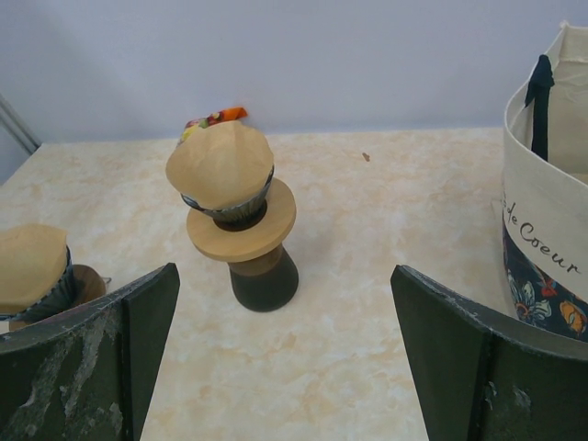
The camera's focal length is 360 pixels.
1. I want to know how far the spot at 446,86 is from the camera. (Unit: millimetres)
622 millimetres.
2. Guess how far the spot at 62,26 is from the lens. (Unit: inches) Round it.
25 inches.
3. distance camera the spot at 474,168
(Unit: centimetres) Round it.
58 centimetres.
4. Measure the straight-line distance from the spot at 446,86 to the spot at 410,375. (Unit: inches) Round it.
19 inches.
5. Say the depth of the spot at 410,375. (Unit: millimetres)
389 millimetres.
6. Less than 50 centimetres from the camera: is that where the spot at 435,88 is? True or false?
False.
